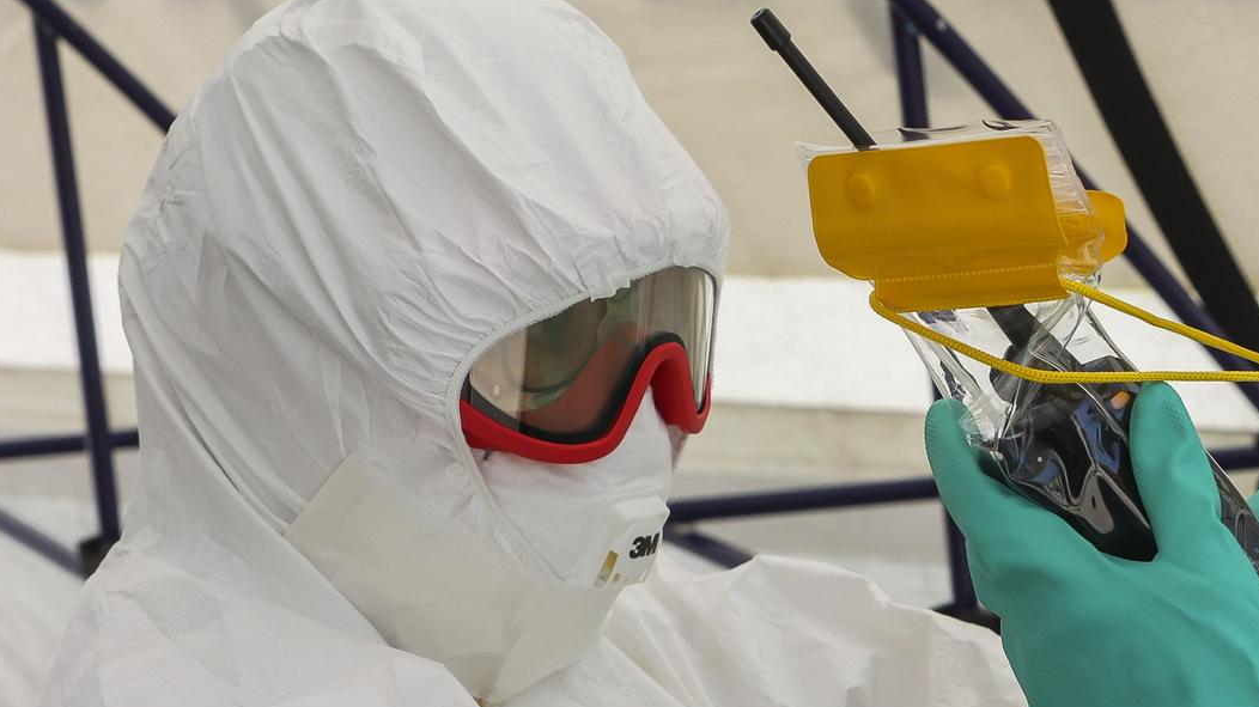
the yellow plastic device located at [959, 220] length estimate: 0.4 feet
the clear plastic bag covering radio located at [1066, 414] depth value: 4.1 feet
camera-to-yellow plastic device located at [959, 220] distance: 4.0 feet
